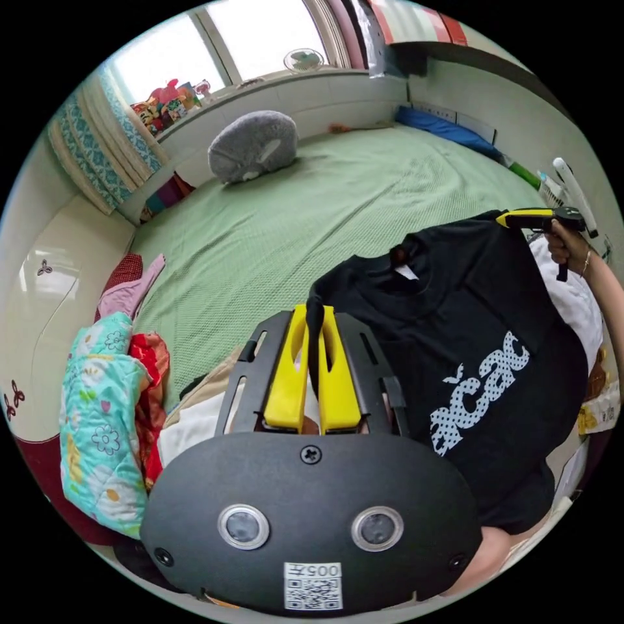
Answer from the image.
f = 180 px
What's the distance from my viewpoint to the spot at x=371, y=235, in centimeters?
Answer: 45.2 cm
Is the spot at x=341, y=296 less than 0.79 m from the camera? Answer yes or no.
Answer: yes
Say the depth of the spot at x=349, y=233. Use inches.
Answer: 18.4 in
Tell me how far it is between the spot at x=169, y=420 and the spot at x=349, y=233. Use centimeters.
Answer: 58.2 cm
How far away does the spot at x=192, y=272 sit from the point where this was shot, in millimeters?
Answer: 575 mm
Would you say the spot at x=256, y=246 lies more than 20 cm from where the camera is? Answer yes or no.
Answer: yes
